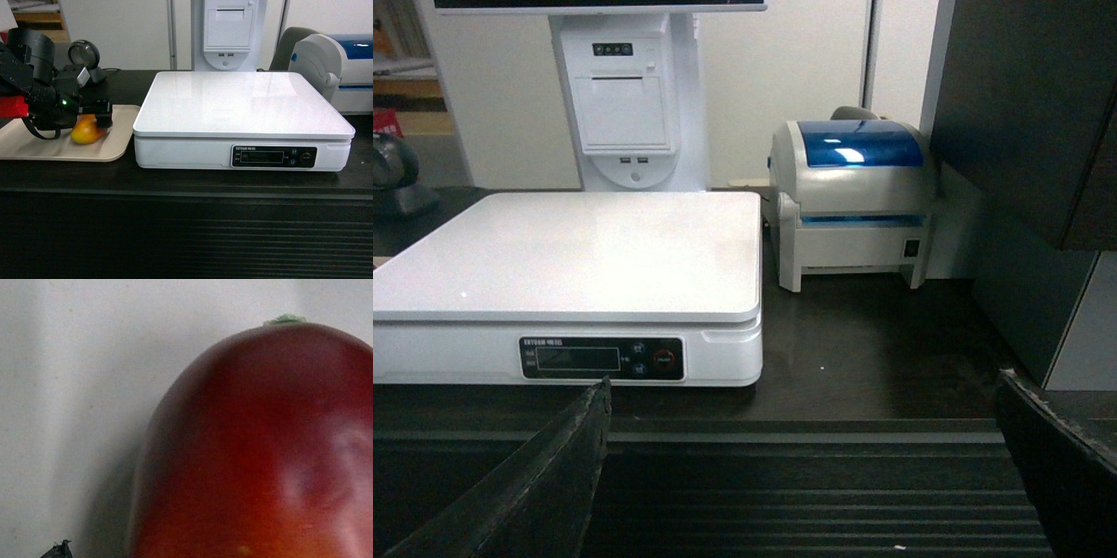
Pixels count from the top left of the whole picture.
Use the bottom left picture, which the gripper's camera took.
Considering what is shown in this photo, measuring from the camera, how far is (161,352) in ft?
0.413

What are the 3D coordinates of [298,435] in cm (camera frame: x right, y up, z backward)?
(1.6, -0.3, -6.5)

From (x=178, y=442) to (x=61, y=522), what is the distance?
0.166 ft

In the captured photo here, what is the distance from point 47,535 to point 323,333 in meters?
0.076

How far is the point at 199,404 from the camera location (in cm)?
7.3

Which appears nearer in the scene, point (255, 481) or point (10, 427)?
point (255, 481)

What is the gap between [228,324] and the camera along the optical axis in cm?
12.9

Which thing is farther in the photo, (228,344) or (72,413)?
(72,413)

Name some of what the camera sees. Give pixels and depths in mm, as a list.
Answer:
- mango (304, 527): 60 mm

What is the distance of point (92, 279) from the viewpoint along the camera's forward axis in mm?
131

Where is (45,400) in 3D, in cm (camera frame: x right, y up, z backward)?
(-3.6, 0.5, -11.9)

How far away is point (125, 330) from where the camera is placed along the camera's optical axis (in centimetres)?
12.7

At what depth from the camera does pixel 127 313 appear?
0.129 m

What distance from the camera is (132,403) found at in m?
0.120

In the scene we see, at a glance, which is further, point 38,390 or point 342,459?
point 38,390

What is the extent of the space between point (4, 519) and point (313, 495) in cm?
7.9

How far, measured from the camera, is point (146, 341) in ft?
0.415
